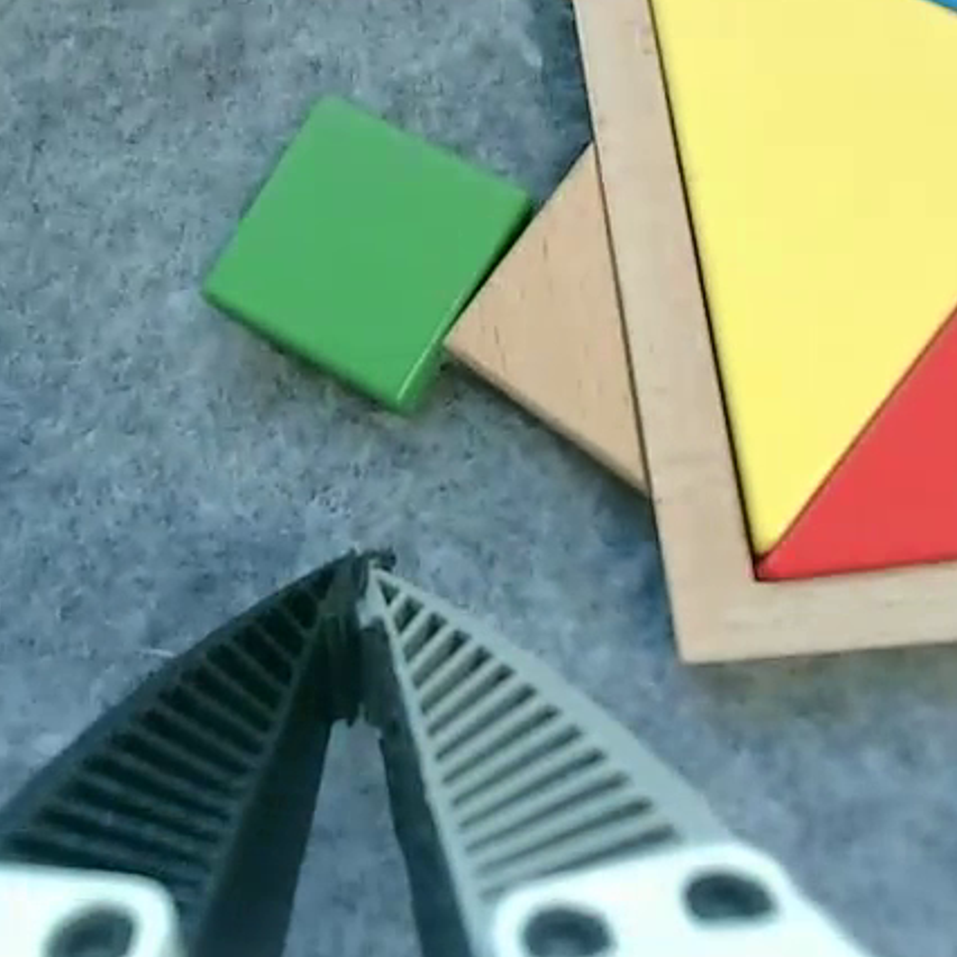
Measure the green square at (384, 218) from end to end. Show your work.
True span: about 3.5 cm
Opposite edges: (303, 356), (428, 145)
Span in the image = sqrt((428 - 303)^2 + (356 - 145)^2) = 245 px
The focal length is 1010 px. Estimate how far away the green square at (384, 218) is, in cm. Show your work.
Depth = focal length * true span / span in the image = 1010 * 3.5 / 245 = 14.4 cm
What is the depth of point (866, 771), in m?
0.13
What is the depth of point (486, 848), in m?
0.08
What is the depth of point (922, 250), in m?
0.12
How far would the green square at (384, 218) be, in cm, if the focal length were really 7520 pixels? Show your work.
Depth = focal length * true span / span in the image = 7520 * 3.5 / 245 = 107.4 cm
